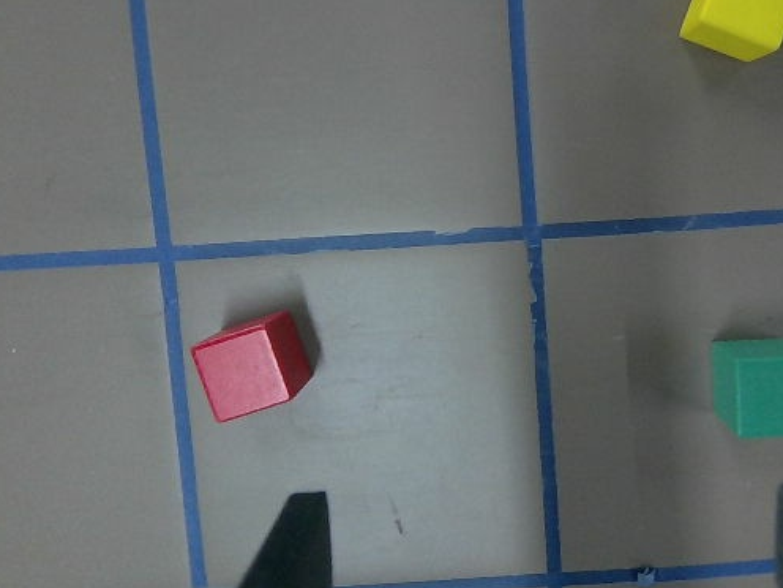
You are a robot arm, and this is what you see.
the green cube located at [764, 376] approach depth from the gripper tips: 27cm.
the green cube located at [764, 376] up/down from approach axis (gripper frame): Down: 5cm.
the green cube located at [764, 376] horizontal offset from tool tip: Right: 15cm.
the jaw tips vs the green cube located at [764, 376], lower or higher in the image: Lower.
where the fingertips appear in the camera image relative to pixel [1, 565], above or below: Above.
